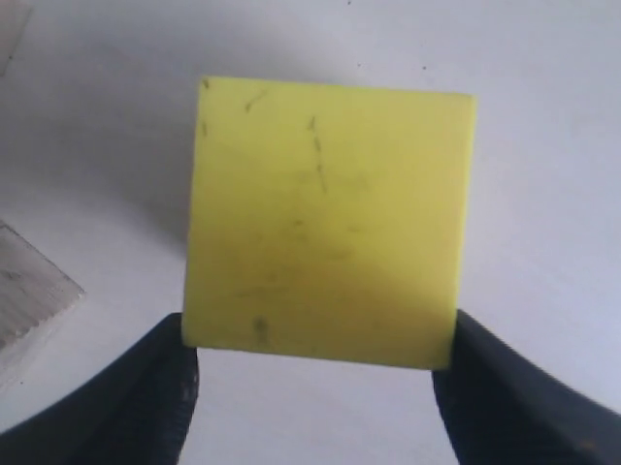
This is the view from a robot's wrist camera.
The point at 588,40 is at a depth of 0.164 m.
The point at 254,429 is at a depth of 0.175 m.
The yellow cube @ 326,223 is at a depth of 0.094 m.
